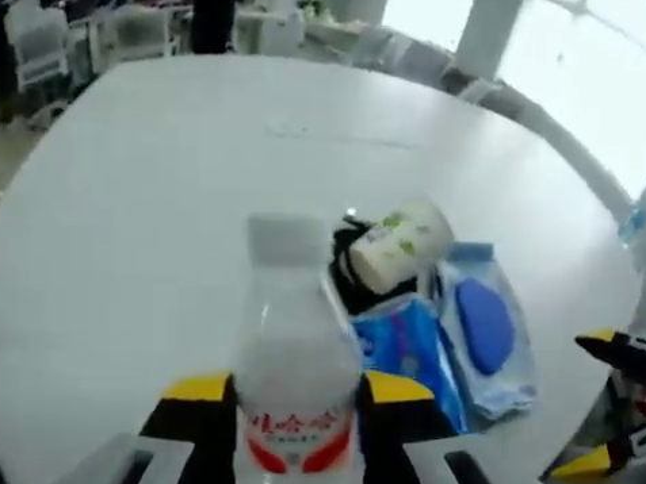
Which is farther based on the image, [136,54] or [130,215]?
[136,54]

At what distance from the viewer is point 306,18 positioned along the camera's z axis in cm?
242.0

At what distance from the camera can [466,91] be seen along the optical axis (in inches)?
45.18

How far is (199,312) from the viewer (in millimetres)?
216

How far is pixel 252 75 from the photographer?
2.128ft

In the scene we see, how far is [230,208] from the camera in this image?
303mm

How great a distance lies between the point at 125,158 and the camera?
1.056ft

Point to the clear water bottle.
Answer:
[298,383]

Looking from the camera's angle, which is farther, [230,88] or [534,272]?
[230,88]

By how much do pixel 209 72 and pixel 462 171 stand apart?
66.2 cm

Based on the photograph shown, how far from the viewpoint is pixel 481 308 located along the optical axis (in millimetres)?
278

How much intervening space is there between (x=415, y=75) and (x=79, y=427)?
106.98 inches

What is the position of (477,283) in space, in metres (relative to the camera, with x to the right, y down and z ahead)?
(0.182, 0.046, 0.300)

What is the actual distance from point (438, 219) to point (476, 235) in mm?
196

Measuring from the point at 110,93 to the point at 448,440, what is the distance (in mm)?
776

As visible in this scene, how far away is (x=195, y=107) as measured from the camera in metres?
0.458

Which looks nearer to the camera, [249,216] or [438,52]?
[249,216]

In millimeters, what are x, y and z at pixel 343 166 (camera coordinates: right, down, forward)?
(31, -110, 414)
